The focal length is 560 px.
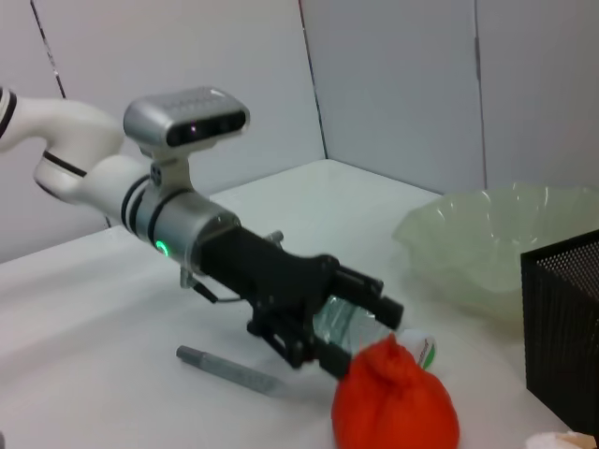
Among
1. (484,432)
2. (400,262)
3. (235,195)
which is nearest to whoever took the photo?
(484,432)

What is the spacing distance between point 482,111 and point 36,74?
1.987 ft

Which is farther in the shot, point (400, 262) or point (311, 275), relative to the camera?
point (400, 262)

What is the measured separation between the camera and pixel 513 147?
0.64 meters

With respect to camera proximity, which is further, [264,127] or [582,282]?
[264,127]

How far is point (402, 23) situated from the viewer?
73.6 cm

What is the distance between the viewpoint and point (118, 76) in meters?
0.85

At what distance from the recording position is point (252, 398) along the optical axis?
0.46 m

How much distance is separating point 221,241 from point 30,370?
10.62 inches

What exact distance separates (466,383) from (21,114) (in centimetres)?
42.4

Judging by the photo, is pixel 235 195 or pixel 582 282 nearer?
pixel 582 282

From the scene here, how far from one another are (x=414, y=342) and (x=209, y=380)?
184mm

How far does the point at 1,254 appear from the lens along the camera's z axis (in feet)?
2.79

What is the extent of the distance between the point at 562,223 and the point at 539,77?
5.92 inches

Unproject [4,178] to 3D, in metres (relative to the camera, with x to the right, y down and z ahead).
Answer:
(-0.434, -0.069, 0.824)

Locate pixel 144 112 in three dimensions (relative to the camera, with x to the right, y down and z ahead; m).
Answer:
(-0.112, -0.078, 0.394)

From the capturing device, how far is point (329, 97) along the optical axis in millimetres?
967

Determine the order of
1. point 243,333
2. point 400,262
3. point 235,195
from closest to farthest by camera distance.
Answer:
point 243,333 → point 400,262 → point 235,195

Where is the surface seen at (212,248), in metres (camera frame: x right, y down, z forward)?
(-0.070, 0.017, 0.424)

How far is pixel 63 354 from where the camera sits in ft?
1.87

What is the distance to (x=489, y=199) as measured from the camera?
628 millimetres

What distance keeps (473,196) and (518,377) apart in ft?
0.83

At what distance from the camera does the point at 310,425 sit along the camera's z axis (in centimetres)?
41.6
